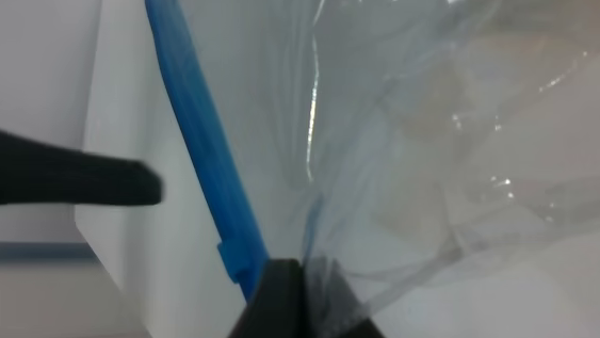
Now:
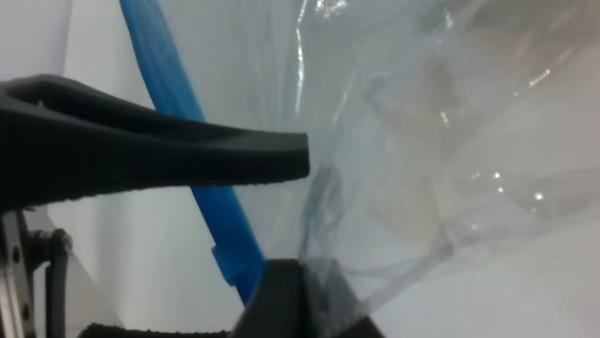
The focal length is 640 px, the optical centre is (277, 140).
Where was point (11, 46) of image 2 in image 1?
[39, 56]
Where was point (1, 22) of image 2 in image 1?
[31, 33]
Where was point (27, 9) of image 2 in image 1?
[55, 20]
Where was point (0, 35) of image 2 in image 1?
[29, 46]
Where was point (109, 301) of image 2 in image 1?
[130, 306]
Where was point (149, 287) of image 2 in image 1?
[170, 292]
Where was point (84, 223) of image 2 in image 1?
[108, 229]
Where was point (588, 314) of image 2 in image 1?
out of view
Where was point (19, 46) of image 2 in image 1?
[48, 56]
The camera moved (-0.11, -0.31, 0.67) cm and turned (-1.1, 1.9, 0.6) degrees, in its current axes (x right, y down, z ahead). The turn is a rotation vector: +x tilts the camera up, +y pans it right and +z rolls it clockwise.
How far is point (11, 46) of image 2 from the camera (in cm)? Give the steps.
In image 1: (39, 56)
Lens distortion: small
Corrected for the turn = (39, 56) rotated by (1.1, -1.9, -0.6) degrees = (13, 45)
Parallax in x = 13 - 11 = 2 px, too small to triangulate
Estimated depth ≈ 74.5 cm
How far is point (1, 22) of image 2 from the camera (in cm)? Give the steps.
In image 1: (31, 33)
Lens distortion: small
Corrected for the turn = (31, 33) rotated by (1.1, -1.9, -0.6) degrees = (4, 22)
Parallax in x = 4 - 1 = 3 px, too small to triangulate
Estimated depth ≈ 73.4 cm
